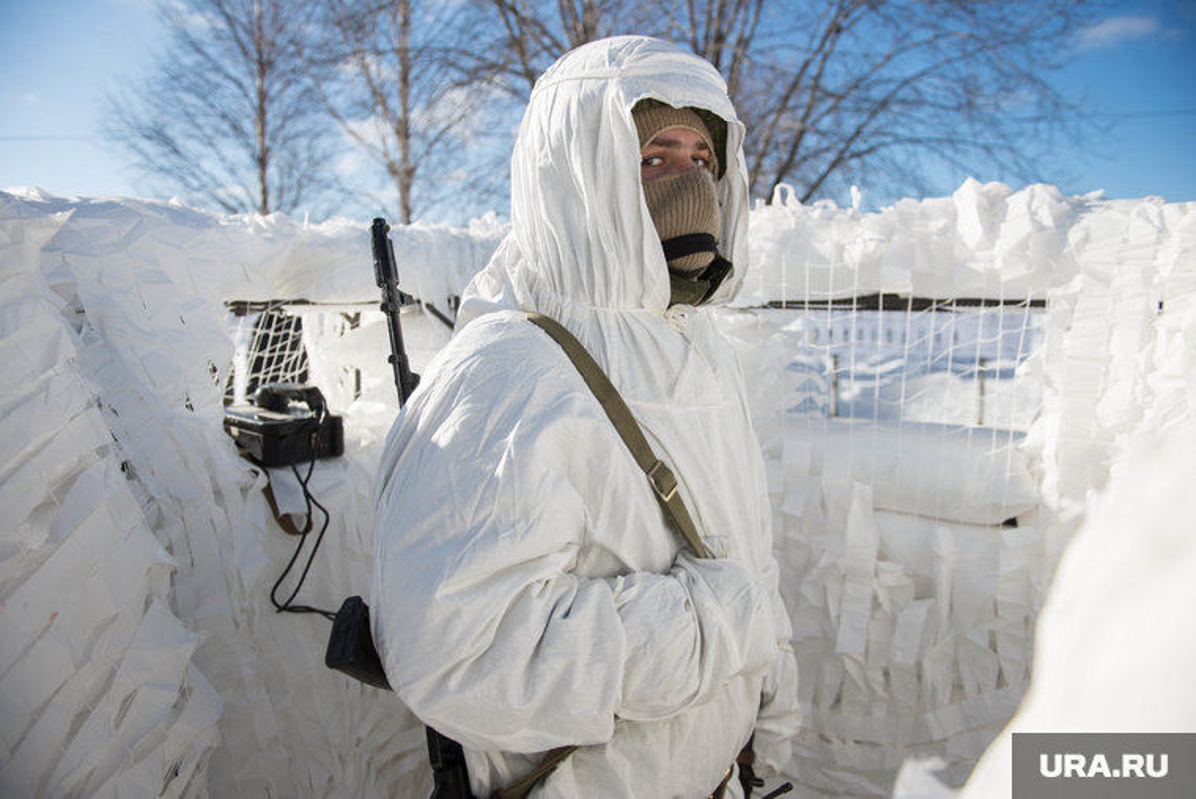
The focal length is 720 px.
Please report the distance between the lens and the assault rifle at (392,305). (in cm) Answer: 119.2
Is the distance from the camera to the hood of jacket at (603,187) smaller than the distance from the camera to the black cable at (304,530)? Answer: yes
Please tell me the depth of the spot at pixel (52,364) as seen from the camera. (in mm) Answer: 822
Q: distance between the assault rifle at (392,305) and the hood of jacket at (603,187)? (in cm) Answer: 50.4
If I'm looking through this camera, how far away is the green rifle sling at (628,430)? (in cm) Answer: 78.0
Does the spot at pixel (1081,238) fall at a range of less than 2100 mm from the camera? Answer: yes
